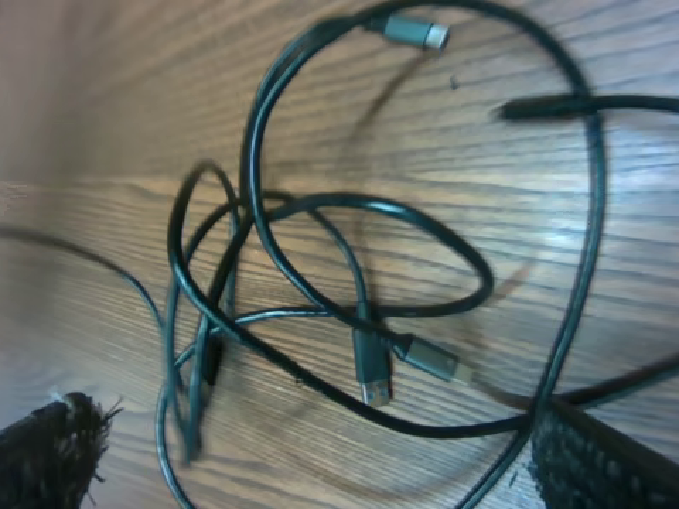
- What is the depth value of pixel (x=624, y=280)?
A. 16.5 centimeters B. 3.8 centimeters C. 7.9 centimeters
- A
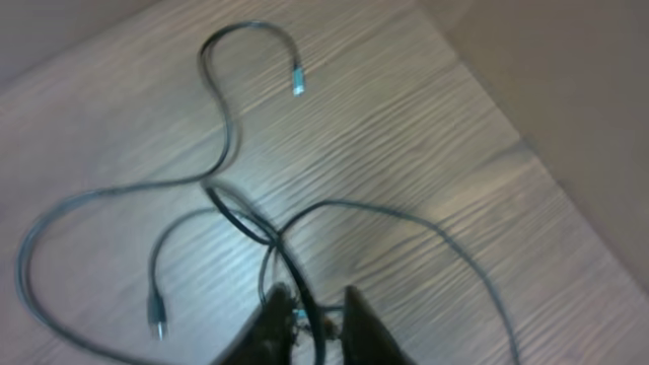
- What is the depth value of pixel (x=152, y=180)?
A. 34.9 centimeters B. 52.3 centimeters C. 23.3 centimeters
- A
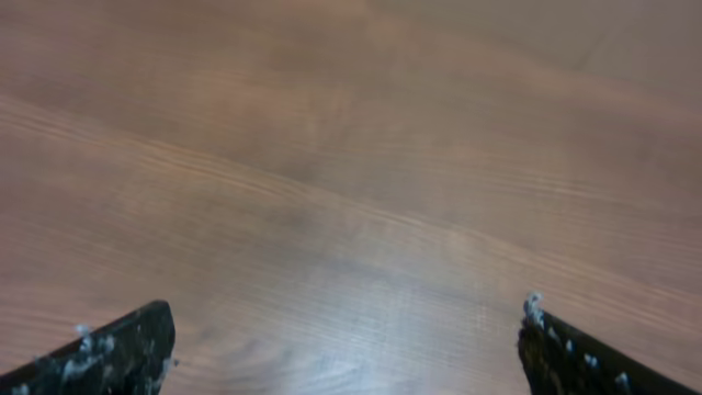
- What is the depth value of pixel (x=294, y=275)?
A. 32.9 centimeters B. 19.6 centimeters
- A
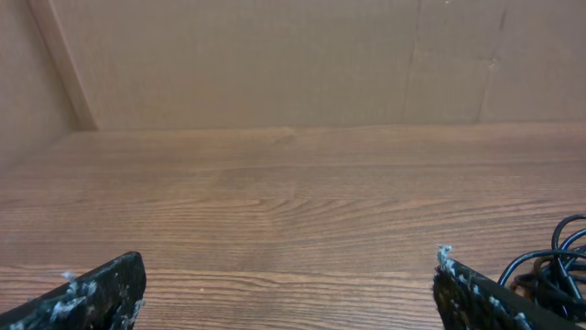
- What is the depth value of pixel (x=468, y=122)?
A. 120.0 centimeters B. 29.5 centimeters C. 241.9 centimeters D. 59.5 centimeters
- D
